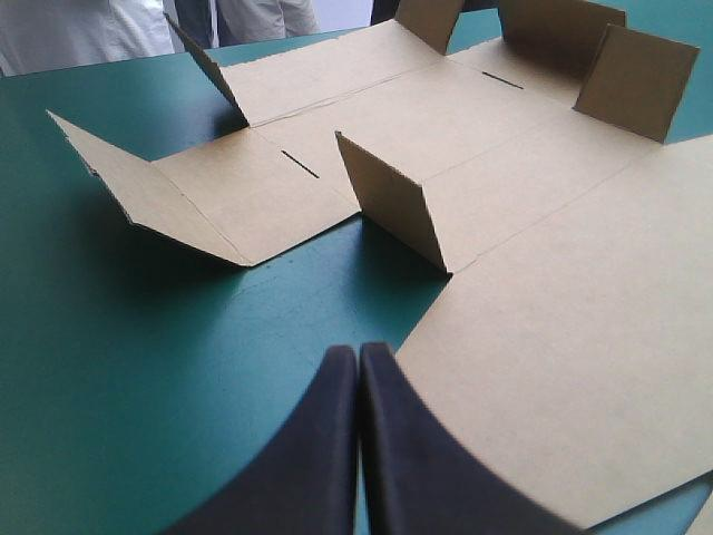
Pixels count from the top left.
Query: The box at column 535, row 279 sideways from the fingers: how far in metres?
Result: right 0.126
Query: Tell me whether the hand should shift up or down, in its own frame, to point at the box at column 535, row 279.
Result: down
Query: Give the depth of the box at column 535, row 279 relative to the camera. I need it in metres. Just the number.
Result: 0.380
